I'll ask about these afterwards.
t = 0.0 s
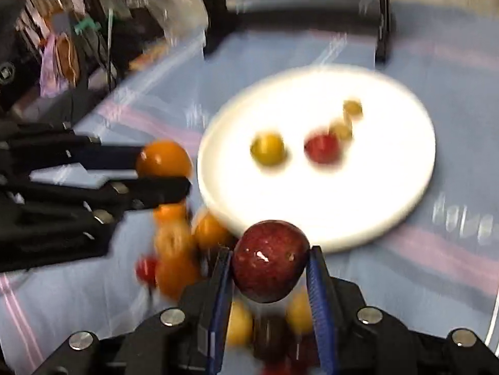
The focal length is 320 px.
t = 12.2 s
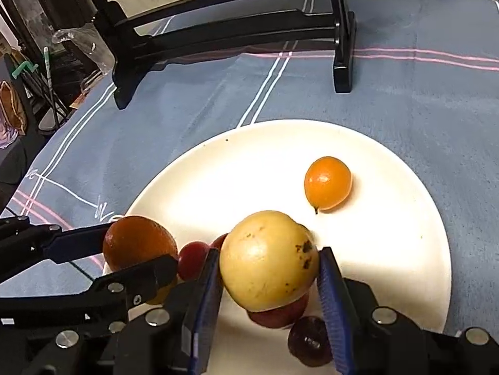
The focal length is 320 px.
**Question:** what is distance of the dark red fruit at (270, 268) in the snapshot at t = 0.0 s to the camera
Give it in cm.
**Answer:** From the lens, the dark red fruit at (270, 268) in the snapshot at t = 0.0 s is about 10.5 cm away.

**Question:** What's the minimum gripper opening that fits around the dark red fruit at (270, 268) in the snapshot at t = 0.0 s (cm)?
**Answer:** The physical width of the dark red fruit at (270, 268) in the snapshot at t = 0.0 s comes out to 2.6 cm.

